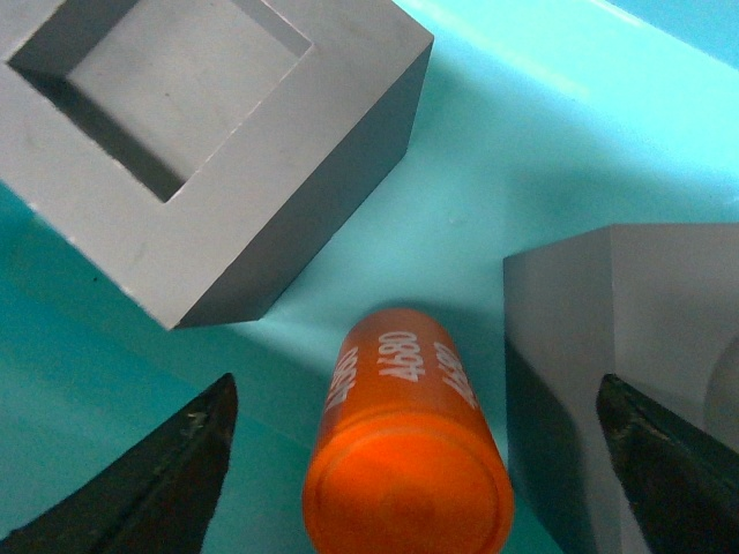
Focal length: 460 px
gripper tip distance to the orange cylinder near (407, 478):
1.9 centimetres
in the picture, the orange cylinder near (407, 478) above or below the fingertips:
below
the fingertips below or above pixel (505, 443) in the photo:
above
